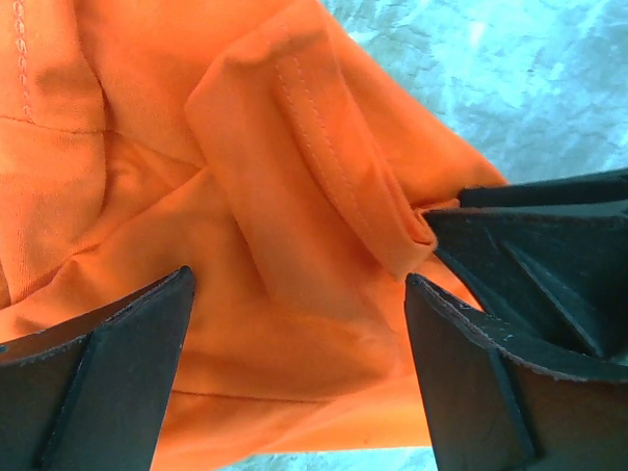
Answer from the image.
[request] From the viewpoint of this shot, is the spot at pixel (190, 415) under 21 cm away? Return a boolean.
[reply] true
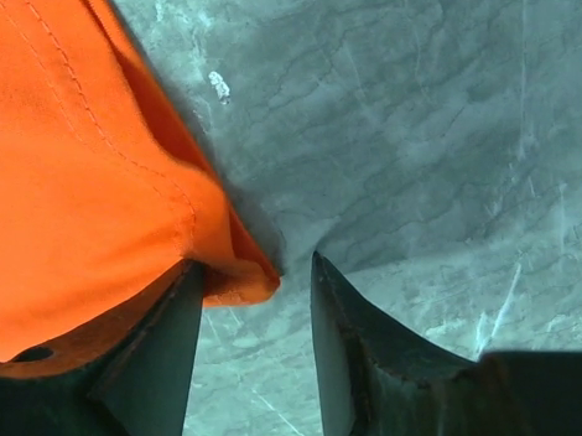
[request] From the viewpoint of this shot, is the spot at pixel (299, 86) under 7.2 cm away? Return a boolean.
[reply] false
